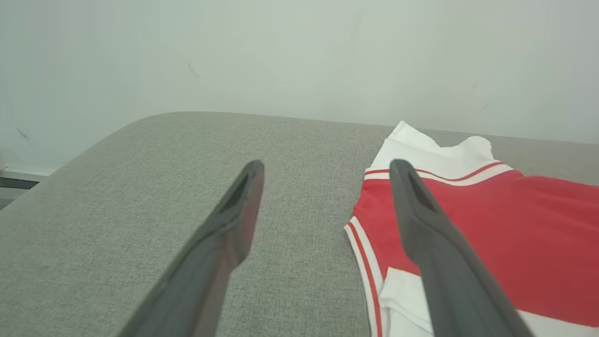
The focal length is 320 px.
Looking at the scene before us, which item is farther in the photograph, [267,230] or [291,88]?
[291,88]

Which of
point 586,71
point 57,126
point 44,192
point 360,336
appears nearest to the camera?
point 360,336

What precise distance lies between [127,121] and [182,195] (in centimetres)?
50.4

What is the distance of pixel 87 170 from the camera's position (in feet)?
1.25

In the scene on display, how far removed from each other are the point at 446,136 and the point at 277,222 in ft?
0.99

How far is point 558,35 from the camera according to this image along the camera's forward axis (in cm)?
51.1

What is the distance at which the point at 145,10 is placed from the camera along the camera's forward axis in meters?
0.59

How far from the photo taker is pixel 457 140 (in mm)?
441

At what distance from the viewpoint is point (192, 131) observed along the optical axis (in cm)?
45.5

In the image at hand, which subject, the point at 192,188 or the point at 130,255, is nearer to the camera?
the point at 130,255

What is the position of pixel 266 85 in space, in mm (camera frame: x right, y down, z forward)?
(-67, -171, 643)

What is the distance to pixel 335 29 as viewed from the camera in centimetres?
56.5

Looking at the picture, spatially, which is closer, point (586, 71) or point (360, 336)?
point (360, 336)

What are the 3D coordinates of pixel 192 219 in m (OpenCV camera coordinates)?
(-0.096, 0.045, 0.297)

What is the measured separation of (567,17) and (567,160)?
304mm

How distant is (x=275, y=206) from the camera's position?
1.004 feet

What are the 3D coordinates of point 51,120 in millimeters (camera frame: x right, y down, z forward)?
(-586, -114, 757)

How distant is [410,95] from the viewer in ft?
2.01

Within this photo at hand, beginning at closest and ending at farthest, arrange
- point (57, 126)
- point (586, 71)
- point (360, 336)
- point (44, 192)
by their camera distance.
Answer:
point (360, 336) → point (44, 192) → point (586, 71) → point (57, 126)

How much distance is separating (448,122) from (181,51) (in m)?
0.57

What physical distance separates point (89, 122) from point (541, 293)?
0.87 m

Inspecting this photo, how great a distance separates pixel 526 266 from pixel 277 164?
0.837 feet

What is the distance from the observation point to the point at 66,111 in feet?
2.42
